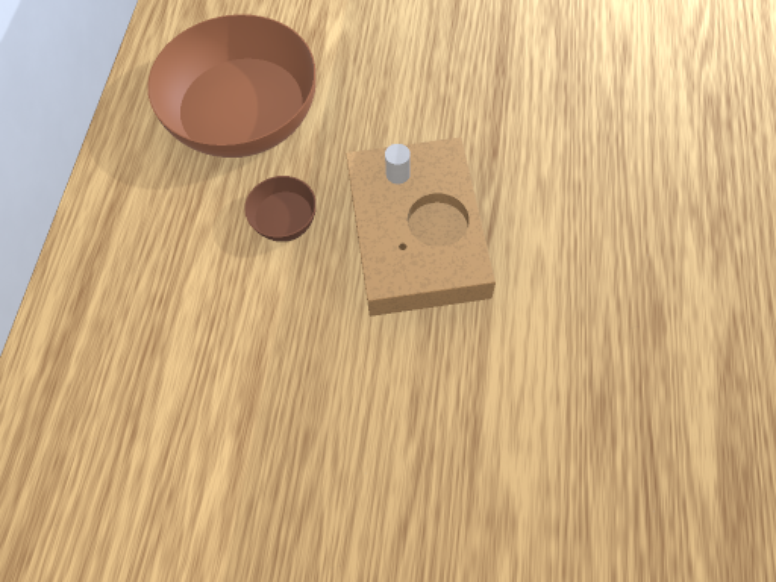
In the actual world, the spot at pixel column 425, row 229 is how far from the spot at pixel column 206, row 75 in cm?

23cm.

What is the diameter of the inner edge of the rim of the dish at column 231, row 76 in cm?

12cm.

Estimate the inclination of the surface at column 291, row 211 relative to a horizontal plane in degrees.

0 deg.

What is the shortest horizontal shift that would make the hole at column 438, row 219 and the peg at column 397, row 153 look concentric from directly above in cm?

5cm.

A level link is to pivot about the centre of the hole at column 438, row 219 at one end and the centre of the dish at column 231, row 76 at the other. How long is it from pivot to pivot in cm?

19cm.

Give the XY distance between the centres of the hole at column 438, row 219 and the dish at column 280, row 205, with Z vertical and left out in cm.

11cm.

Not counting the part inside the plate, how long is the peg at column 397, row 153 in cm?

2cm.

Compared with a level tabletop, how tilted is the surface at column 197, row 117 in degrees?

0 deg.

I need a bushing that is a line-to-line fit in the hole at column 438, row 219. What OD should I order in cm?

4cm.

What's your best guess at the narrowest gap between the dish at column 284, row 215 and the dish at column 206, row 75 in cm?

2cm.

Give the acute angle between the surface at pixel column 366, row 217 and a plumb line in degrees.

90 deg.

